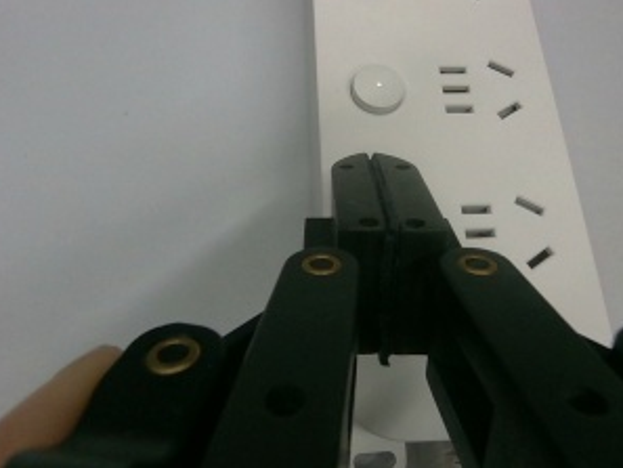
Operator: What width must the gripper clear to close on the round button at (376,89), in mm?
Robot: 16 millimeters
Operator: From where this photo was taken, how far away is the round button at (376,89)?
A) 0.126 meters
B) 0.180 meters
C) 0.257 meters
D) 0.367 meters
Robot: A
